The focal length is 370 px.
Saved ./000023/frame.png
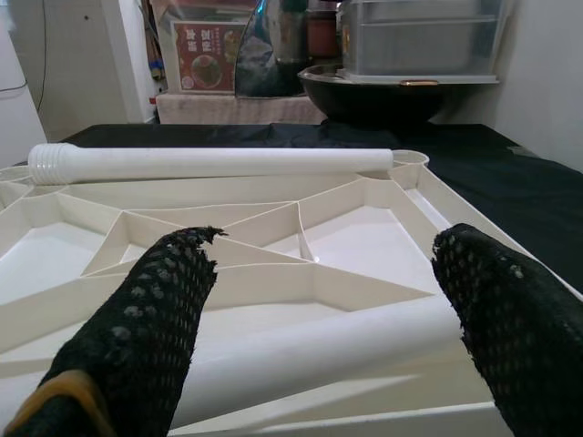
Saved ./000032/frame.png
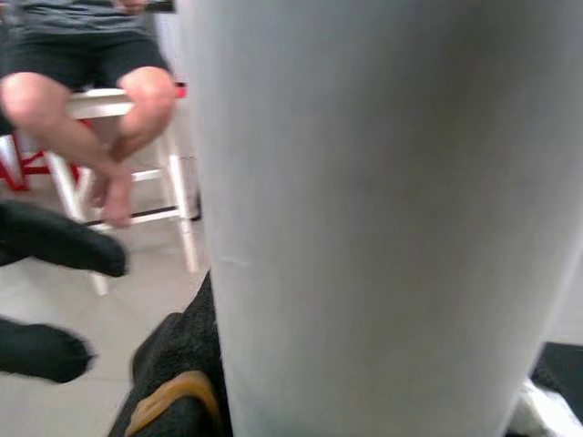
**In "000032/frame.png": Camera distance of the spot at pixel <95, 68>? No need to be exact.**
Roughly 992 mm from the viewpoint.

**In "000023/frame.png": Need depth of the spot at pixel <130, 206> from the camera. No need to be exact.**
Its depth is about 394 mm.

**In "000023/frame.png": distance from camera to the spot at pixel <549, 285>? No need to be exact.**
Roughly 66 mm.

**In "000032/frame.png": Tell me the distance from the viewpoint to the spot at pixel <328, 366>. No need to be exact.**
The camera is 58 mm from the spot at pixel <328, 366>.

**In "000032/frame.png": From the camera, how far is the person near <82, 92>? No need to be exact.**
About 966 mm.

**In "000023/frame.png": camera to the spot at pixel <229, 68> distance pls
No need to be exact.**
Approximately 993 mm.

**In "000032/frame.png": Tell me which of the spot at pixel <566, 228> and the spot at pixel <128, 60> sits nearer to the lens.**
The spot at pixel <566, 228> is closest.

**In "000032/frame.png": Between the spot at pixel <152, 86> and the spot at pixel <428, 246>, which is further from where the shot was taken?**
The spot at pixel <152, 86>, by depth.

